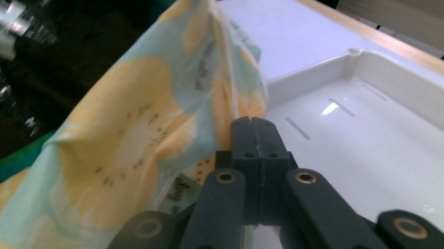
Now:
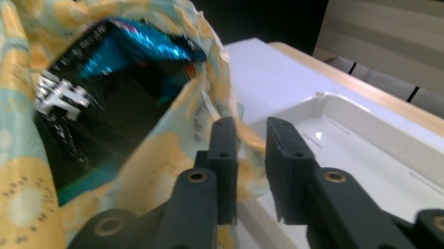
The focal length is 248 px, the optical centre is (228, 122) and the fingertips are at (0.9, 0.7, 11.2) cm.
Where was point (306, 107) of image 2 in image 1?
[335, 67]
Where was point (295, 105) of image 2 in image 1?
[322, 63]
